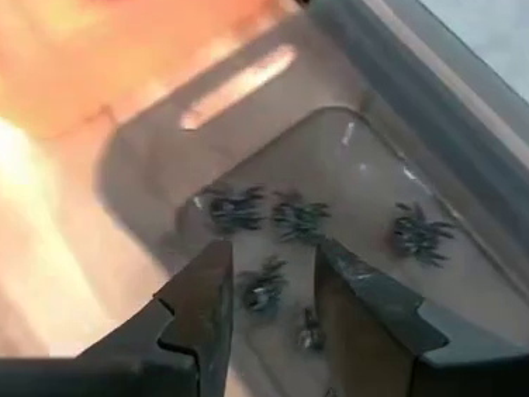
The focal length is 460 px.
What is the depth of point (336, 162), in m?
0.238
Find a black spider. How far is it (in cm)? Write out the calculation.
Location: (415, 234)
Endpoints: (391, 226), (441, 239)
Size in the image = √((441 - 391)² + (239 - 226)²) = 52 px
True size ≈ 2.4 cm
Depth = focal length × true size / size in the image = 460 × 2.4 / 52 = 21.2 cm
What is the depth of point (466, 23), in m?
1.215
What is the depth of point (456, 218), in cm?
22.5
